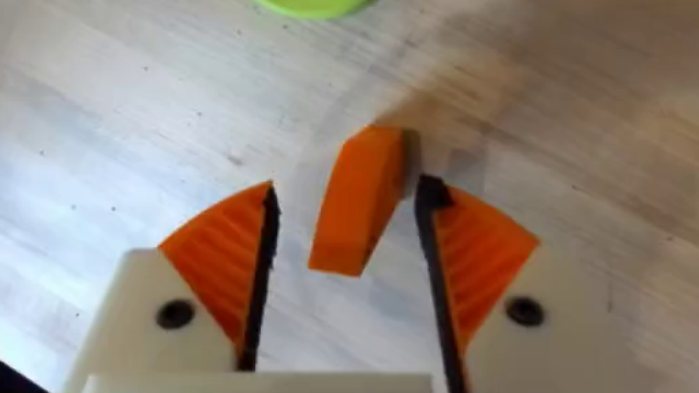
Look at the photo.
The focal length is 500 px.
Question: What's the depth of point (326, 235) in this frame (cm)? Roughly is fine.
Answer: Point (326, 235) sits about 18 cm away.

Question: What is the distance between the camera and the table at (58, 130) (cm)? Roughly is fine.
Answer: The camera is 30 cm from the table at (58, 130).

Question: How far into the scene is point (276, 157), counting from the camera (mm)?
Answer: That's 268 mm.

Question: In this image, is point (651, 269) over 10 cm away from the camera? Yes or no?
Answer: yes

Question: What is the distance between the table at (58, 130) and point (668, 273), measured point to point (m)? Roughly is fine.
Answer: The distance is about 0.34 m.

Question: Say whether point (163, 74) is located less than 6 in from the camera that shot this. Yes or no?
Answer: no

